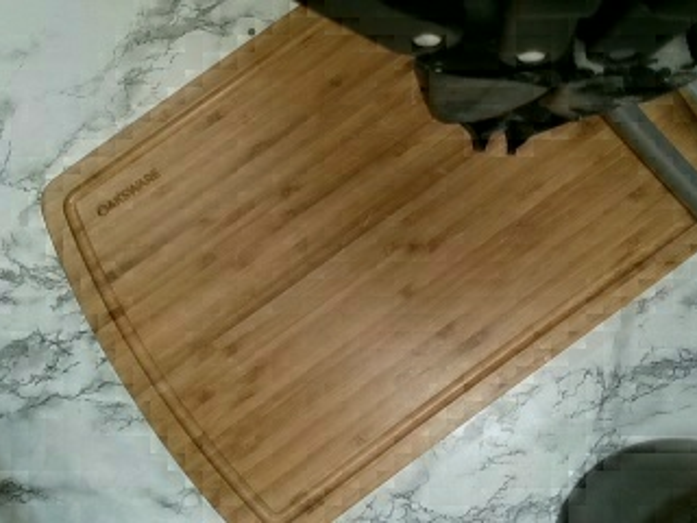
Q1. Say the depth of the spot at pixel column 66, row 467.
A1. Around 45.0 centimeters

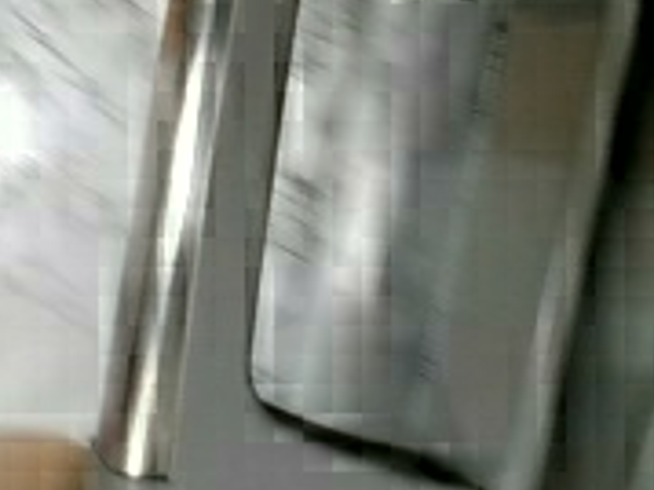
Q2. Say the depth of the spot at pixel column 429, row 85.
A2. Around 36.0 centimeters

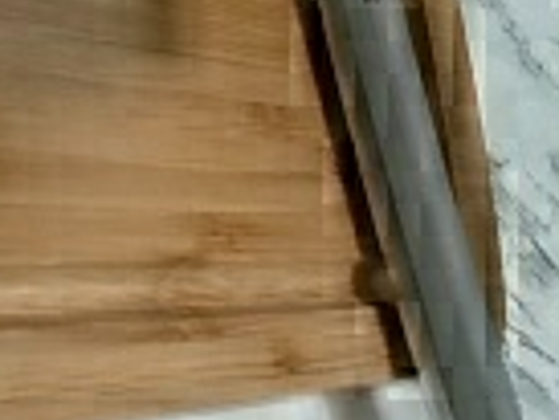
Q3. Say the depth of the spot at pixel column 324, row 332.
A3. Around 23.1 centimeters

